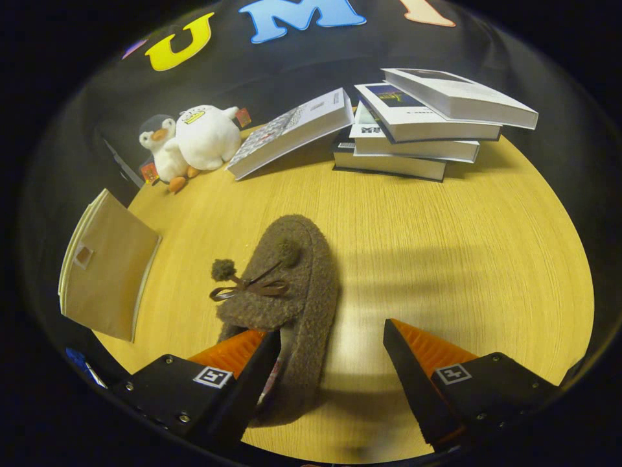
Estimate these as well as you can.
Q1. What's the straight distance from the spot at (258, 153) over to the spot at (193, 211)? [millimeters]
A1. Close to 190 millimeters.

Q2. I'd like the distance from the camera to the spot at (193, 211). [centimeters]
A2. Estimated at 38.4 centimeters.

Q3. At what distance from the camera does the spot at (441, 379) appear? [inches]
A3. Maybe 2.1 inches.

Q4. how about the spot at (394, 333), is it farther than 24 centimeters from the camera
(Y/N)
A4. N.

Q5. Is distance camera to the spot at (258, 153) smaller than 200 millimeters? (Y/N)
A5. N.

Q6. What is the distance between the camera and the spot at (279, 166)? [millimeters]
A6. About 374 millimeters from the camera.

